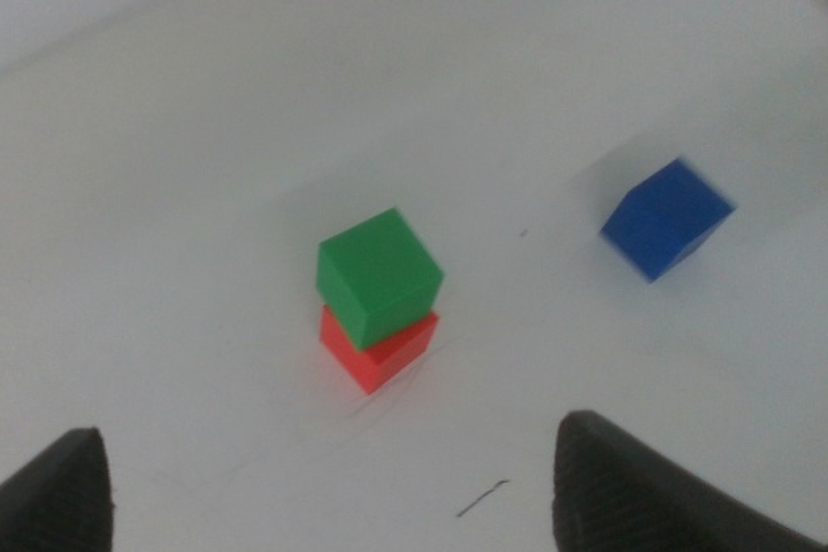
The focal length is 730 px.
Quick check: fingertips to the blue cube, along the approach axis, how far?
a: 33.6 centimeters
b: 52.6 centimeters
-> a: 33.6 centimeters
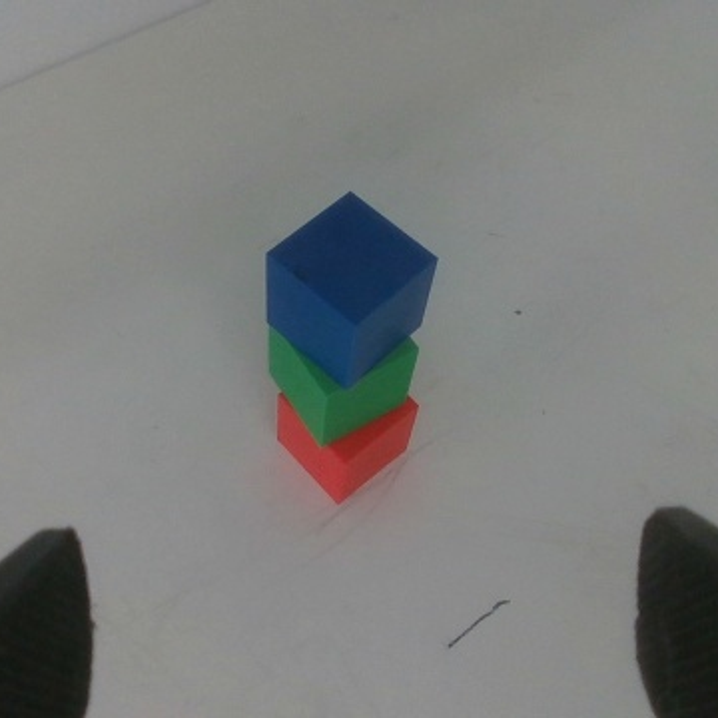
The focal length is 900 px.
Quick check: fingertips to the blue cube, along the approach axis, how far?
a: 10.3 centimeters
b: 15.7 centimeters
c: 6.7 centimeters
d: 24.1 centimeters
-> d: 24.1 centimeters
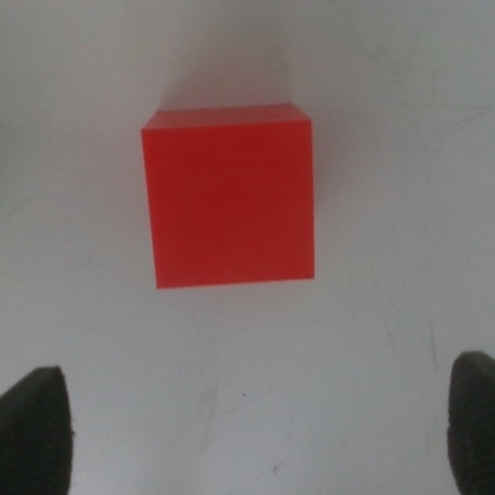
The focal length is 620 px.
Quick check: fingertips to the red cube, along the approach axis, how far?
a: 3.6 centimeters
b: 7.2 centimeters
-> b: 7.2 centimeters
